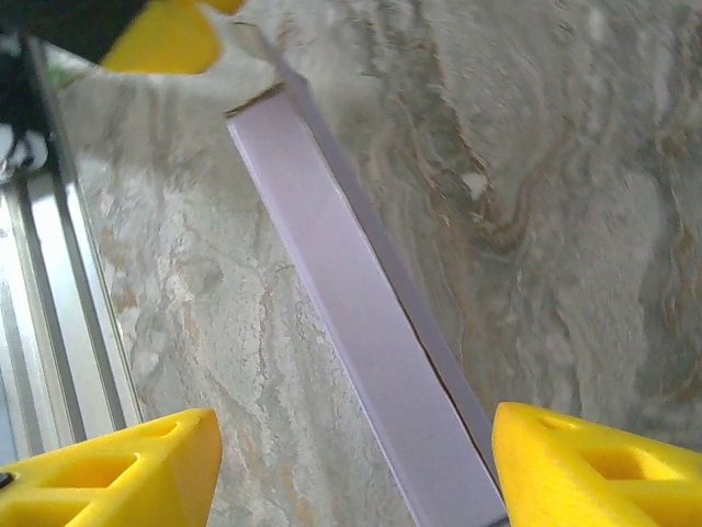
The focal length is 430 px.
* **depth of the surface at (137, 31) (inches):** 5.3
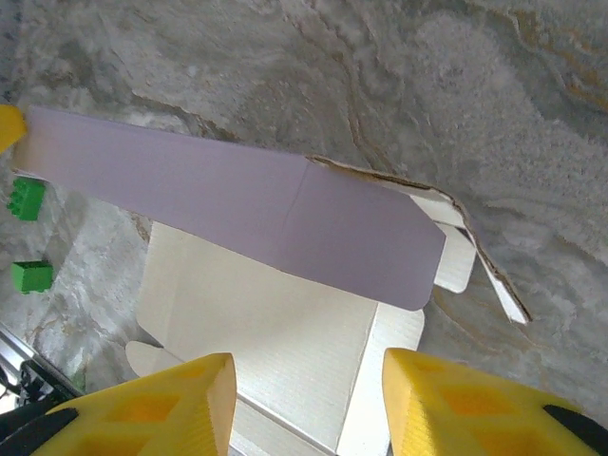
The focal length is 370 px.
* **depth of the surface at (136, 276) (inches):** 14.8
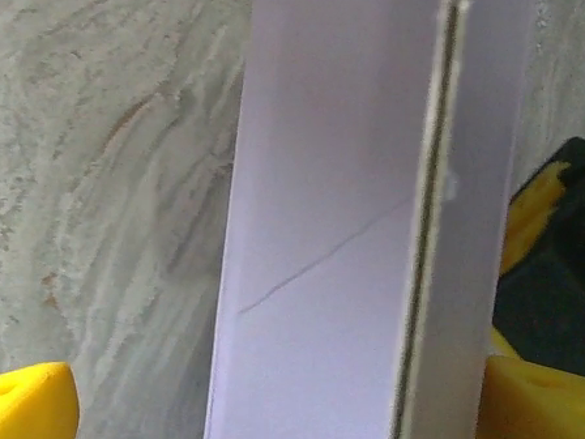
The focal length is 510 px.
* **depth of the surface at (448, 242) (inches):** 2.4
